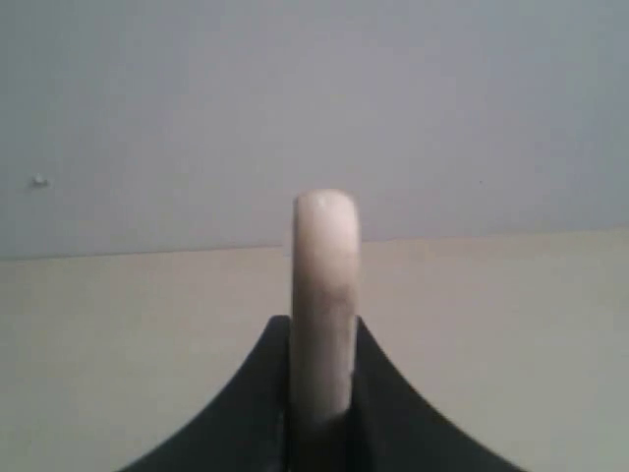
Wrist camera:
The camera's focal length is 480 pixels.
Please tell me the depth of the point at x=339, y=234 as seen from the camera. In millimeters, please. 81 millimeters
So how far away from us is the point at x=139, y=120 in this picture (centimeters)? 55 centimeters
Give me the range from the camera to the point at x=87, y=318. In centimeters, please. 60 centimeters
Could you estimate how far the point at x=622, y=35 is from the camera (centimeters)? 46 centimeters
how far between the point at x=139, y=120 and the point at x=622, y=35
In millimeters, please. 497 millimeters
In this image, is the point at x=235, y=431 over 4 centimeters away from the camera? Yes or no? yes
